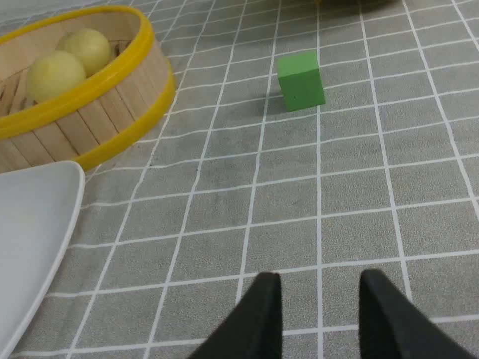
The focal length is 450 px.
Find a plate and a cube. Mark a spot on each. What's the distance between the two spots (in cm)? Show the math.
Plate: pixel (16, 234), depth ≈ 34.0 cm
Cube: pixel (300, 79), depth ≈ 37.8 cm
Gap across the image ≈ 24.6 cm
Depth gap = 37.8 - 34.0 = 3.8 cm
Total distance = sqrt(gap across the image^2 + depth gap^2) = sqrt(24.6^2 + 3.8^2) = 24.9 cm
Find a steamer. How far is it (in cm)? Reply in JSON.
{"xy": [120, 94], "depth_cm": 39.0}
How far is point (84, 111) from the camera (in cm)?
37.1
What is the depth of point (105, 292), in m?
0.292
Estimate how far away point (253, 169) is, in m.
0.352
